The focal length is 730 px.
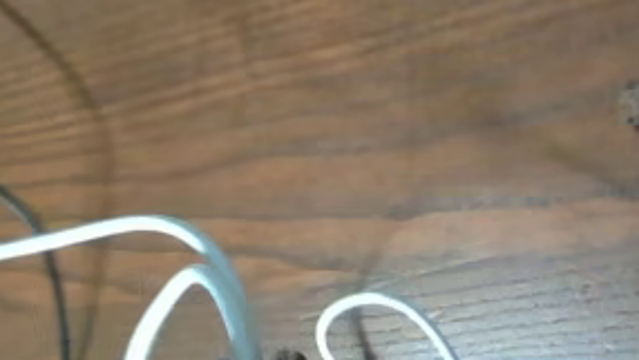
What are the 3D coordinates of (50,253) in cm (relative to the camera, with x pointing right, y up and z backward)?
(-13.2, -3.6, -34.4)

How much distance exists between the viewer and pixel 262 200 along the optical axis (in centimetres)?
29.5

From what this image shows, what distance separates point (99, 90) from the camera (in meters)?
0.32

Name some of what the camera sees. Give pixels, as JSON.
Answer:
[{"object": "white cable", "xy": [199, 251]}]

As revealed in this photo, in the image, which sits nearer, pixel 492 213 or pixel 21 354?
pixel 492 213

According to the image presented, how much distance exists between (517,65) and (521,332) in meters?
0.09

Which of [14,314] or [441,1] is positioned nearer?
[441,1]

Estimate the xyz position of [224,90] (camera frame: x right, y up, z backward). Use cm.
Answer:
(-4.0, 3.7, -29.7)

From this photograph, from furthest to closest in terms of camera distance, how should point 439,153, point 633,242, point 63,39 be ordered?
point 63,39, point 439,153, point 633,242

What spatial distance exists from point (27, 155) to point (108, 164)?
0.05 meters

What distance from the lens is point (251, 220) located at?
298mm

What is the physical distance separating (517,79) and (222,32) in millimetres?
118

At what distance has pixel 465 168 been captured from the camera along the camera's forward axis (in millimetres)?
263

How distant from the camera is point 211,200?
0.30 m

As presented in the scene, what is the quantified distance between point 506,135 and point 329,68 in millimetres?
70

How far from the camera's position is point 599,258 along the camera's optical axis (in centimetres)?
24.9

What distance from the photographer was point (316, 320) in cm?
29.1

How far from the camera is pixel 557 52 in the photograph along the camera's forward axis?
0.812ft
